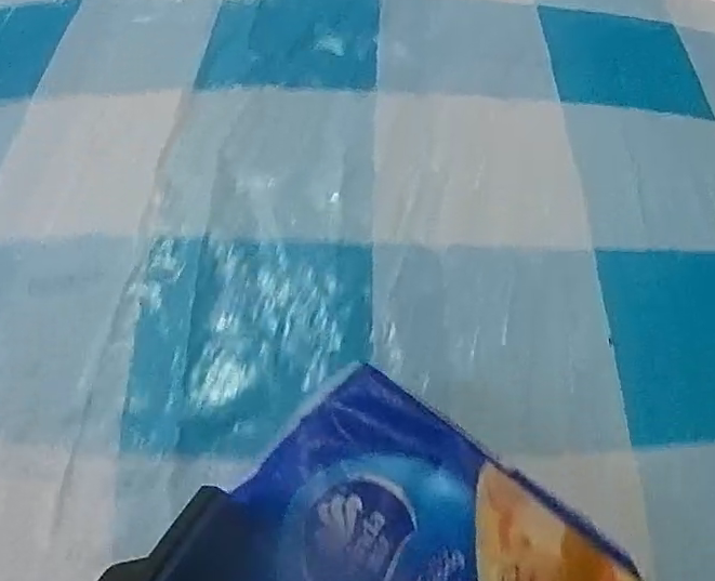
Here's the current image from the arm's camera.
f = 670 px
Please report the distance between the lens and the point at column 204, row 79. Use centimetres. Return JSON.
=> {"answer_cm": 19.6}
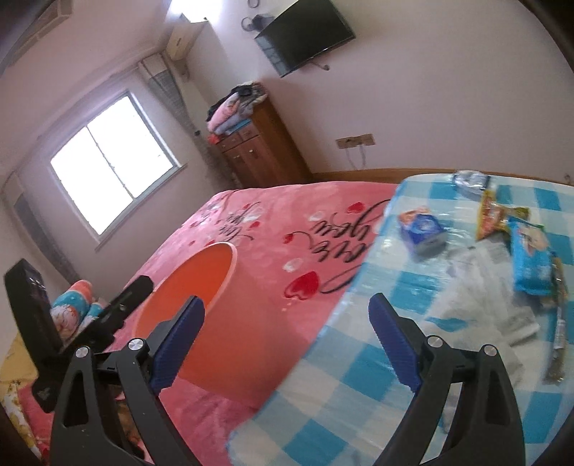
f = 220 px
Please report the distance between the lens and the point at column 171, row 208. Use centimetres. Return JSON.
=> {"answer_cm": 240.9}
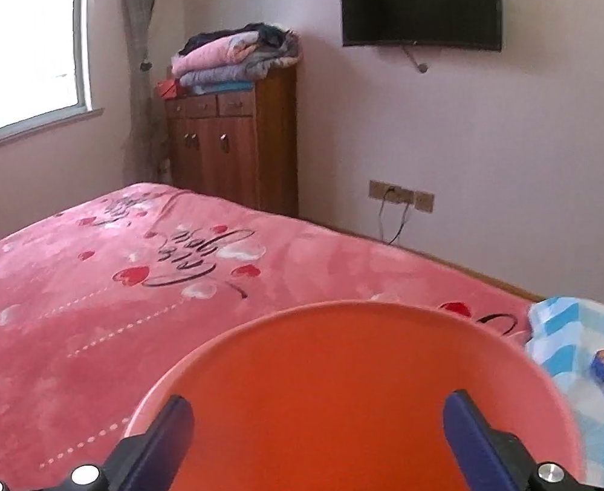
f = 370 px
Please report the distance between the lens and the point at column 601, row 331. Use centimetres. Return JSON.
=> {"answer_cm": 37.2}
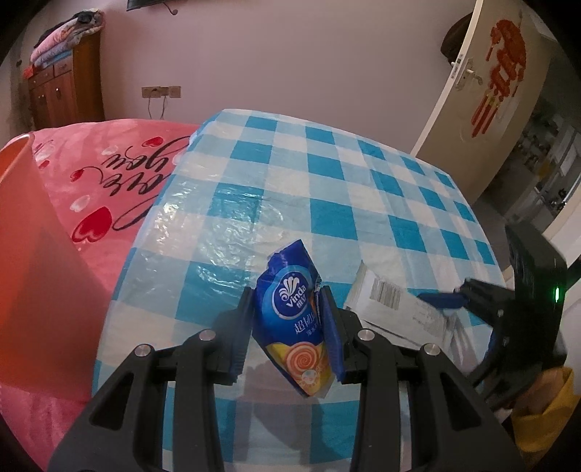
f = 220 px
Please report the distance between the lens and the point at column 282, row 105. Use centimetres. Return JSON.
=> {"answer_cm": 125.7}
